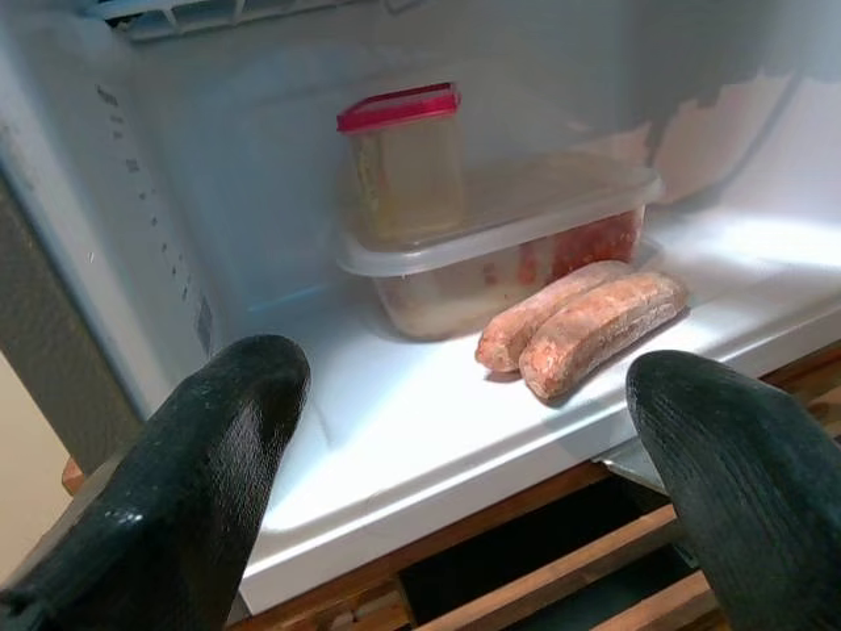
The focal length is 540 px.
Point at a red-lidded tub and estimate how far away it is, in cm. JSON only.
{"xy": [401, 157], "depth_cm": 27.0}
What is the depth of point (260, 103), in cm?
32.8
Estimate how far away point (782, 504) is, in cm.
6.1
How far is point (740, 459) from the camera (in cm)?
6.8
